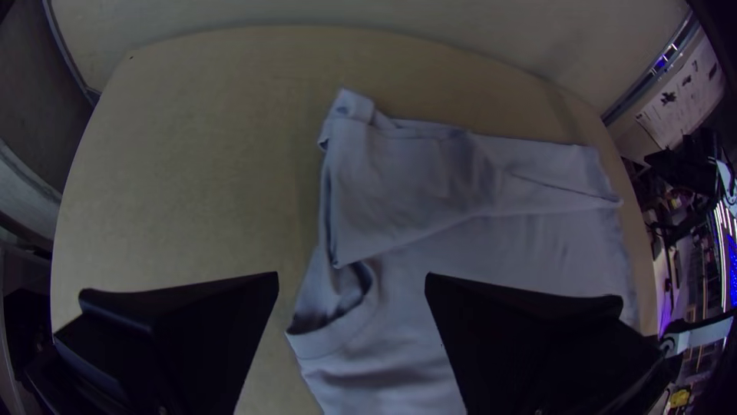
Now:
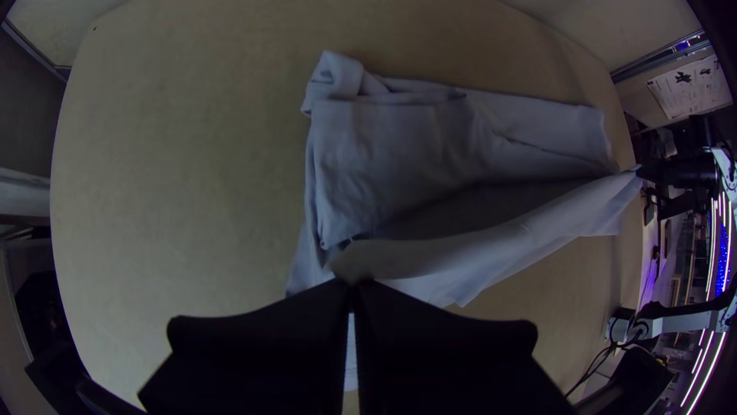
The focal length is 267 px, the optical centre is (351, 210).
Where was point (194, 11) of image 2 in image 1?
[224, 55]
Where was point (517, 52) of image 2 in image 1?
[514, 102]
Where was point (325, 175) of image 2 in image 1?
[339, 196]
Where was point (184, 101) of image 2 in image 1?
[209, 130]
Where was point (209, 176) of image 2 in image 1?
[226, 197]
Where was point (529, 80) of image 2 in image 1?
[527, 126]
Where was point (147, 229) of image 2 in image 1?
[154, 240]
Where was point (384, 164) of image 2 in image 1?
[396, 191]
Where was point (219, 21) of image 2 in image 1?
[246, 67]
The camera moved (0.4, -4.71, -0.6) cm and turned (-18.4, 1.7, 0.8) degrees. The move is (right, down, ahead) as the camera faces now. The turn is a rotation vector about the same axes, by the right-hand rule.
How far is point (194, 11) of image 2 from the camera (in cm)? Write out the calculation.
In image 1: (224, 55)
Lens distortion: too large to triangulate
Estimated depth ≈ 20.4 cm
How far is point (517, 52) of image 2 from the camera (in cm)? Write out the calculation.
In image 1: (514, 102)
Lens distortion: too large to triangulate
Estimated depth ≈ 30.5 cm
